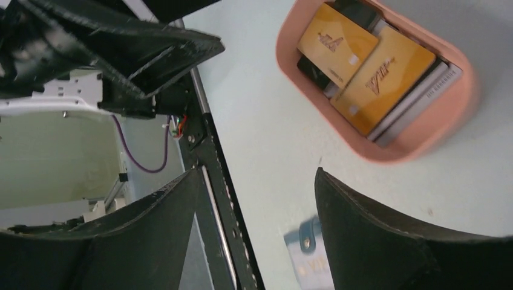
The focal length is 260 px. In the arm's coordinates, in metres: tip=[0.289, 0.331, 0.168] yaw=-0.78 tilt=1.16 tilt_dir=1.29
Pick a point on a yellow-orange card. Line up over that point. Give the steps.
Yellow-orange card: pixel (337, 45)
Going straight down, the gripper lands at: (372, 167)
Error right in the picture ≈ -0.025 m
Error up in the picture ≈ 0.123 m
Picture right, in the arm's axes = (cos(yaw), sin(yaw)) = (cos(-0.78), sin(-0.78)) = (0.711, -0.703)
Picture up, in the arm's axes = (-sin(yaw), cos(yaw)) = (0.703, 0.711)
Move = error right · picture right + error up · picture up = -0.025 · (0.711, -0.703) + 0.123 · (0.703, 0.711) = (0.069, 0.105) m
Target = tip + move = (0.289, 0.331) + (0.069, 0.105) = (0.358, 0.436) m
Distance to move = √(0.069² + 0.105²) = 0.126 m
Lined up before moving (within 0.02 m)? 0.126 ≥ 0.02, so no
